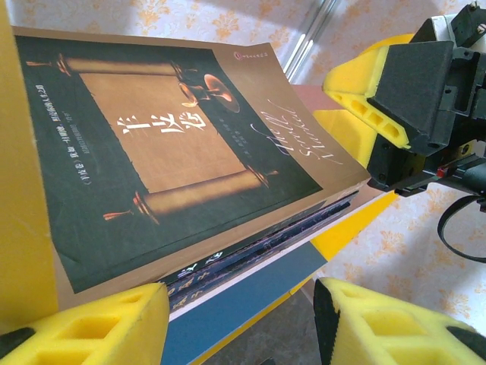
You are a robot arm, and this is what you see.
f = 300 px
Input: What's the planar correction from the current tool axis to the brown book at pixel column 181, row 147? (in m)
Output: left by 0.031m and up by 0.023m
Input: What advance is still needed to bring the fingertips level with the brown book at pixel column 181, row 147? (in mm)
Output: 73mm
